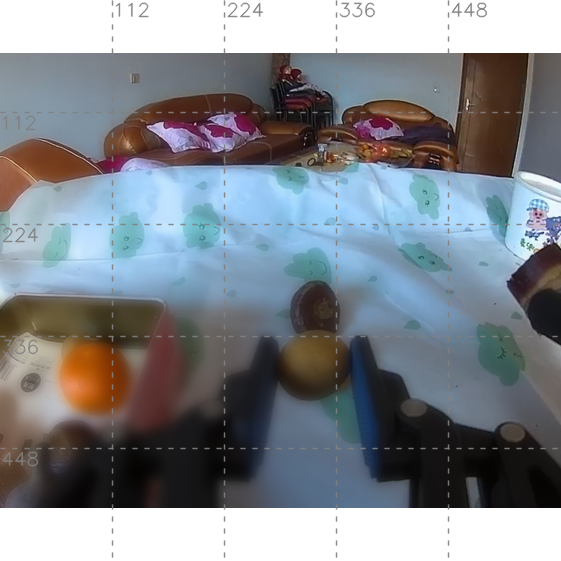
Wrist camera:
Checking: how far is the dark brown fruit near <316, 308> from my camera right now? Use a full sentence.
Seen from the camera, the dark brown fruit near <316, 308> lies at a depth of 227 mm.

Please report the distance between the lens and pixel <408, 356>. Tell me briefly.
Pixel <408, 356> is at a depth of 214 mm.

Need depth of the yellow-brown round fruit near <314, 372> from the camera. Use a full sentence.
From the look of it, the yellow-brown round fruit near <314, 372> is 105 mm from the camera.

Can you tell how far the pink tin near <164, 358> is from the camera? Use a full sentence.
The camera is separated from the pink tin near <164, 358> by 173 mm.

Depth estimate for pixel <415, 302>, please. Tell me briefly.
Pixel <415, 302> appears at a camera distance of 258 mm.

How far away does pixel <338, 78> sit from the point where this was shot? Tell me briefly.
The depth at pixel <338, 78> is 3727 mm.

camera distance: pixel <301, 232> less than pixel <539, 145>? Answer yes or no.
yes

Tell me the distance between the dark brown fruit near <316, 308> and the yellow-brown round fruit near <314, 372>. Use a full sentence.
Measured in 3D, the distance from the dark brown fruit near <316, 308> to the yellow-brown round fruit near <314, 372> is 123 mm.

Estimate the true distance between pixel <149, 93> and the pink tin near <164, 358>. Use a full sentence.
The 3D distance between pixel <149, 93> and the pink tin near <164, 358> comes to 3066 mm.

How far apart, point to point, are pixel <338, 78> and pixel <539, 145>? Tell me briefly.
The 3D distance between pixel <338, 78> and pixel <539, 145> comes to 2743 mm.

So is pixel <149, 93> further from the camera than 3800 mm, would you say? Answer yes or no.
no

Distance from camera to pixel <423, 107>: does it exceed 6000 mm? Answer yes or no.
no

